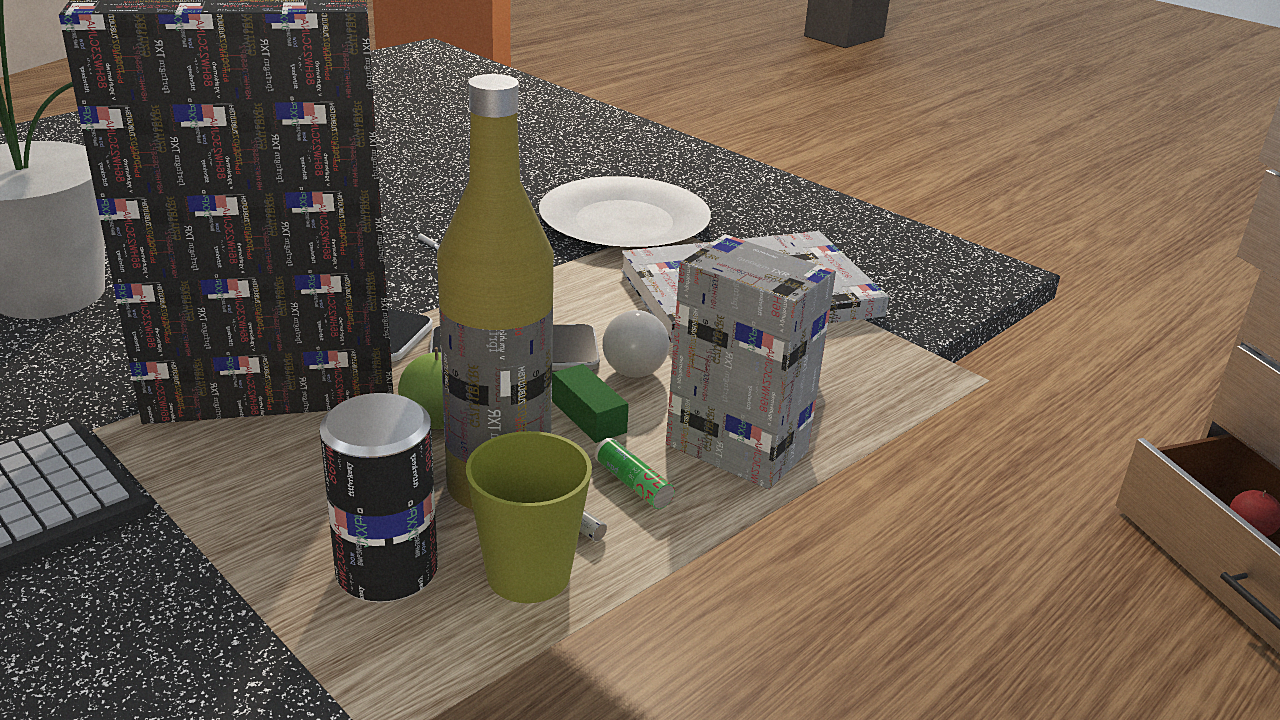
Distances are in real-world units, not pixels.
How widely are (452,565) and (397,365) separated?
0.262m

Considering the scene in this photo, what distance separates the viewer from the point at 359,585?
0.738 m

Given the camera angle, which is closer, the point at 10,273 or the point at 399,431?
the point at 399,431

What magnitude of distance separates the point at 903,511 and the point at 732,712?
51.5 centimetres

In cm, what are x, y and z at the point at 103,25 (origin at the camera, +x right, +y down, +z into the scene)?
(-34.2, -21.4, 74.8)

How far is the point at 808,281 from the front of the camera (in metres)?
0.816

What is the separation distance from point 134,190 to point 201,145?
0.057 metres

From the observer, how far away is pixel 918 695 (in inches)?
59.39

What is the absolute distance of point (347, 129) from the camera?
2.677ft

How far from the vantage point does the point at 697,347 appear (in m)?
0.855

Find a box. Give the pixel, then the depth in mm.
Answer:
(747, 357), 832 mm

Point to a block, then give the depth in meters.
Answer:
[590, 403], 0.908 meters

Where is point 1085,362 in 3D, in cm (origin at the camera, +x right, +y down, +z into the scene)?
(86.2, 0.5, 226.7)

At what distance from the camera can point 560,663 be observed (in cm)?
152.4

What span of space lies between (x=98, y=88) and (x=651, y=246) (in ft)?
1.919

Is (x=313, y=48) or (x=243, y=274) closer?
(x=313, y=48)

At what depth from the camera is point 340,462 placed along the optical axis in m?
0.691

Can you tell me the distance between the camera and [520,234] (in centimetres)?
73.8

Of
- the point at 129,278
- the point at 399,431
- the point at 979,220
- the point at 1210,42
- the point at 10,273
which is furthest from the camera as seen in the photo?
the point at 1210,42
